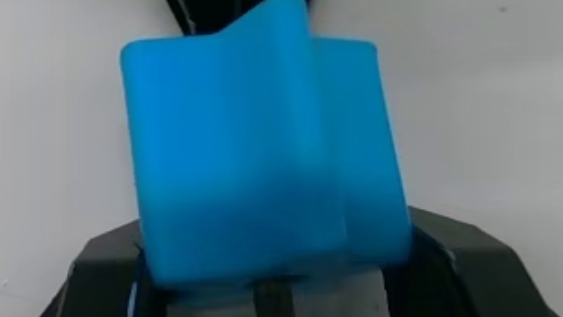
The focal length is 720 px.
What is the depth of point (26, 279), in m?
0.101
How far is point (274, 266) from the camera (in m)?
0.074
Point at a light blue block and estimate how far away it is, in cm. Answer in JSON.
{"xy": [257, 161], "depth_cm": 7.6}
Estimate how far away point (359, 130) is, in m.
0.083
